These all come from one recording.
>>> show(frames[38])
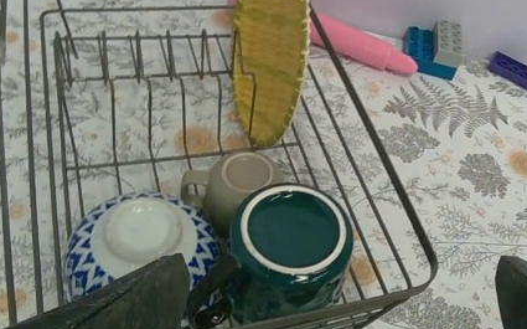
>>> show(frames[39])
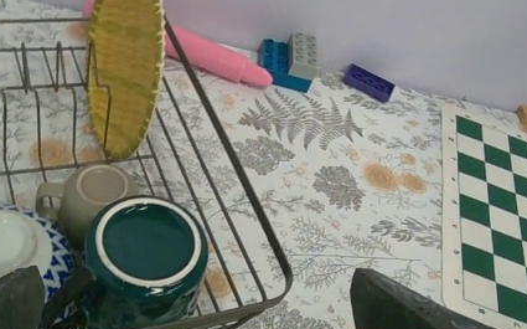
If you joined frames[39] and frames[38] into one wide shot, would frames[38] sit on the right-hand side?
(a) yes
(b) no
b
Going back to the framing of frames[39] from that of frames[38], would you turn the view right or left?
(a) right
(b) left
a
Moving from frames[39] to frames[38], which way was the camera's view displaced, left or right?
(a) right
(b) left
b
